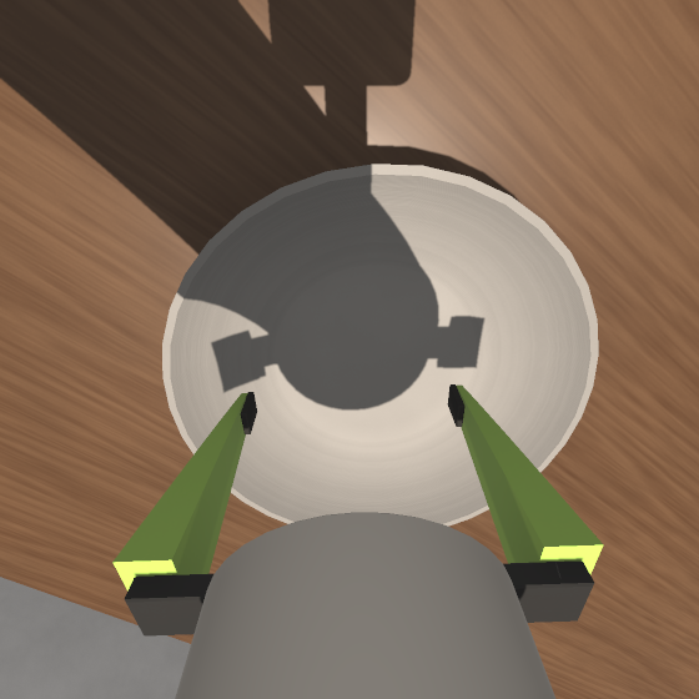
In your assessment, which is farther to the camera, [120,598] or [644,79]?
[120,598]

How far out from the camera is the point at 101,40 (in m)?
0.135

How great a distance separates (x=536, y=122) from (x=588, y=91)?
0.77 inches

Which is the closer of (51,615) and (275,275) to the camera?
(275,275)

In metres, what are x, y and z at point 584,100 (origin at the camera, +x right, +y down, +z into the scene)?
(0.086, -0.091, 0.144)

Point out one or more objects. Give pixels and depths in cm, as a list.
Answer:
- bowl (380, 340): 18.4 cm

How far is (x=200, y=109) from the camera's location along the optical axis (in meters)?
0.144

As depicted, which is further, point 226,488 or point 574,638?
point 574,638

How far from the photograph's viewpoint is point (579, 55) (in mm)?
138

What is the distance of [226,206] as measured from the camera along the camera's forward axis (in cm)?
16.0

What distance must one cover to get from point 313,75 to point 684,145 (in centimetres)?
14.3

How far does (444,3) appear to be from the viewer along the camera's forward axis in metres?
0.131

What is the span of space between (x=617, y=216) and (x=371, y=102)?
0.110 metres

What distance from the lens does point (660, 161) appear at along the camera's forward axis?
0.505 ft

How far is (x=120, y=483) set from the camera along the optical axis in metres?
0.229

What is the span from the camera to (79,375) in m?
0.195

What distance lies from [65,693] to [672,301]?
24.49 inches

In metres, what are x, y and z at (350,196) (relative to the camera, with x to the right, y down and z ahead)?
(0.000, -0.053, 0.136)
